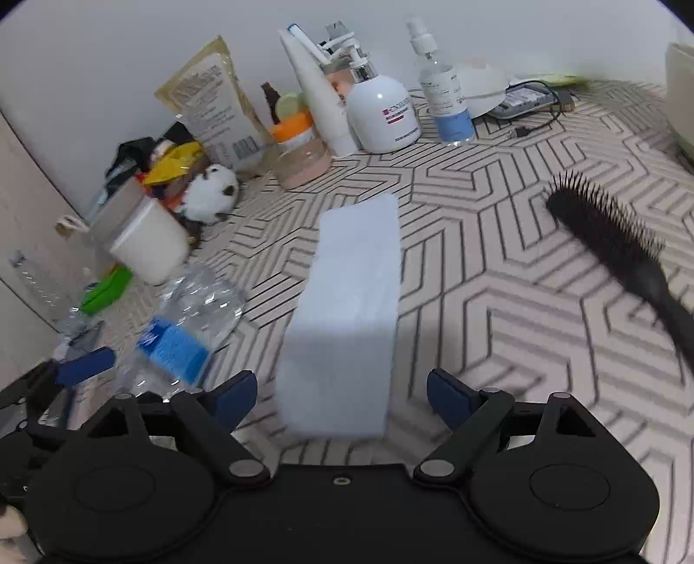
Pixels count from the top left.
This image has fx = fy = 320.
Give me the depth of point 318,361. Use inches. 8.3
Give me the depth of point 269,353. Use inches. 9.2
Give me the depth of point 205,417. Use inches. 3.0
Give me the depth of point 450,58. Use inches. 9.1
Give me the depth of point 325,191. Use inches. 13.5
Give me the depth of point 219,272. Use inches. 13.4
